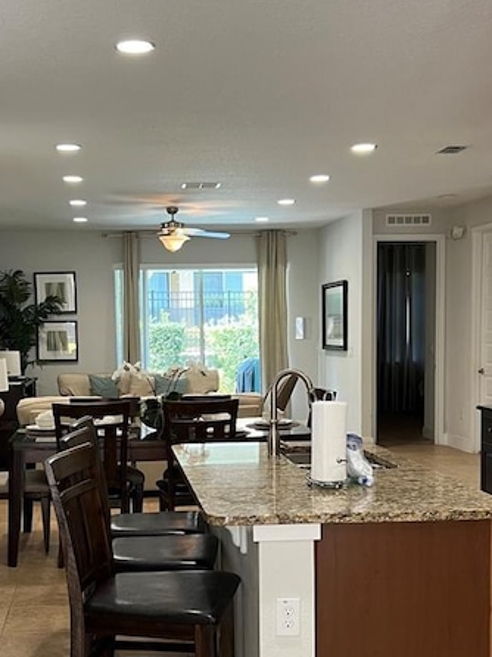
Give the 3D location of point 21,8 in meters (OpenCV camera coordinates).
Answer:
(-0.86, -1.21, 3.46)

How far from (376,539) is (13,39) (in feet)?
8.42

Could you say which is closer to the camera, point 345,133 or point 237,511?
point 237,511

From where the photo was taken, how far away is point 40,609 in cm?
446

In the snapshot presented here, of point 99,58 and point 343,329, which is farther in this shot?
point 343,329

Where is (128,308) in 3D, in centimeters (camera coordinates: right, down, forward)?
(-150, -25, 1141)

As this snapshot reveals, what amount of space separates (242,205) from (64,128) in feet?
13.3

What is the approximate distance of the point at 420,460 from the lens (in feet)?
29.5

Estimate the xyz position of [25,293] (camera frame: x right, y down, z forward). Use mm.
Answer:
(-2594, -404, 10458)

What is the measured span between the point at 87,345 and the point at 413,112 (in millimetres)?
6917

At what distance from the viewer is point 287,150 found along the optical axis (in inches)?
257

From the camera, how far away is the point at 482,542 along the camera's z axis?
8.94 feet

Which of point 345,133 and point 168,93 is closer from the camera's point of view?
point 168,93

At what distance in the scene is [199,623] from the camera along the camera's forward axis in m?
2.61

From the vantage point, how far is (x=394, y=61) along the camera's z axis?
4.34m

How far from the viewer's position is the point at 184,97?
4.92 meters

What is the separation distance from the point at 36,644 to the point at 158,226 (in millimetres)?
7495

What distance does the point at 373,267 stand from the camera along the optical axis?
32.9ft

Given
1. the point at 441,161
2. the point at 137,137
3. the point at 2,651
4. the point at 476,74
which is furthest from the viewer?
the point at 441,161

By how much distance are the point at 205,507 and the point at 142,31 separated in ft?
6.92

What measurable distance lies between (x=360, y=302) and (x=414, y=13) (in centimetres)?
647

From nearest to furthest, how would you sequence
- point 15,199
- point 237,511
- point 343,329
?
point 237,511
point 15,199
point 343,329

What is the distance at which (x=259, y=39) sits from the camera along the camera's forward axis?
12.9ft
